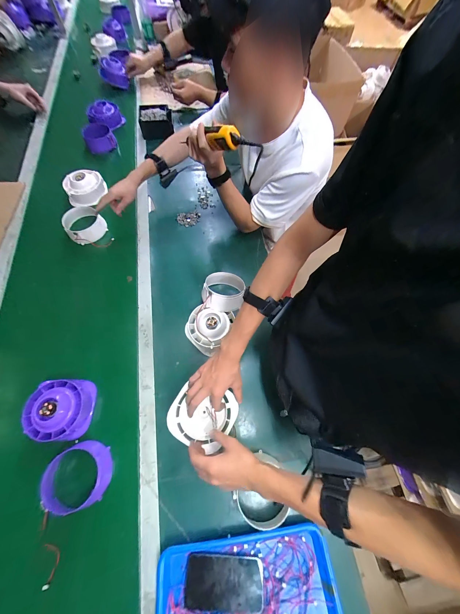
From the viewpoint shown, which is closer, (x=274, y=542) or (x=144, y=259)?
(x=274, y=542)

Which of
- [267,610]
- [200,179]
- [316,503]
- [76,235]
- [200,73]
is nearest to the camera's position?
[316,503]

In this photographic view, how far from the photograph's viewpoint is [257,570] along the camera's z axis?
0.435 meters

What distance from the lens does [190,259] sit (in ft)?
2.449

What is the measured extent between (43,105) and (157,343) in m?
1.189

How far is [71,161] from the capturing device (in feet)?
2.855

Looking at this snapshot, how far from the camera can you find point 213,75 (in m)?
1.170

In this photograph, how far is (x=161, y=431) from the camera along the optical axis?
1.763 ft

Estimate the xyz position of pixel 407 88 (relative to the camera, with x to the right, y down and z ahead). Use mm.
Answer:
(150, -184, 187)

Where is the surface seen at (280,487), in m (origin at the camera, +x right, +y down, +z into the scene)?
(0.078, 0.277, 0.341)

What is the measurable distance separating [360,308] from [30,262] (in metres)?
0.941

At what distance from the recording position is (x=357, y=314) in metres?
0.319

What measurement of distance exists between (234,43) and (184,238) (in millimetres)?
502

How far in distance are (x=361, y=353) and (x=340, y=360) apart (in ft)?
0.100

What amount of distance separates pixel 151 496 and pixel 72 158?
1.166m

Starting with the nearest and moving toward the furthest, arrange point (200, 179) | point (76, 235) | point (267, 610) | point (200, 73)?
point (267, 610) < point (76, 235) < point (200, 179) < point (200, 73)

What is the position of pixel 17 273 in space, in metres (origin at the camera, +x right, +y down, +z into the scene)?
(-0.670, -0.104, 0.698)

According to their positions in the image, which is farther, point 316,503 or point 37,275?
point 37,275

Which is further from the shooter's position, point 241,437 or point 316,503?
point 241,437

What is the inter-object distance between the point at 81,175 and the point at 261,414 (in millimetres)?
973

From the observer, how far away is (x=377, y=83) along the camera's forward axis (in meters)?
1.683

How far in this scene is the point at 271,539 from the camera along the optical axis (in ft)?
1.510

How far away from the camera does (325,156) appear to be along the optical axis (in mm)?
581
